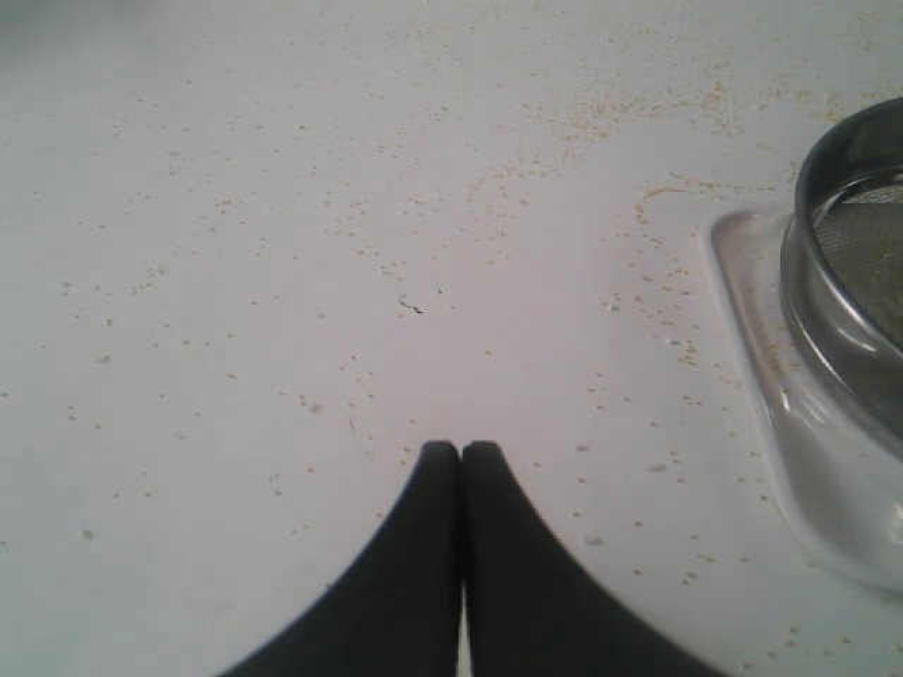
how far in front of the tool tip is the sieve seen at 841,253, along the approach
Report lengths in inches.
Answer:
About 8.5 in.
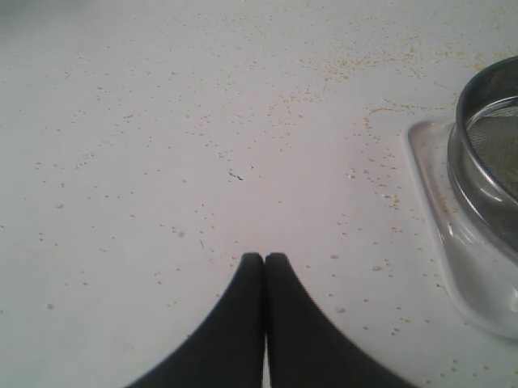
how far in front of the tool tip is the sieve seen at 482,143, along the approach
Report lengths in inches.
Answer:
About 8.5 in.
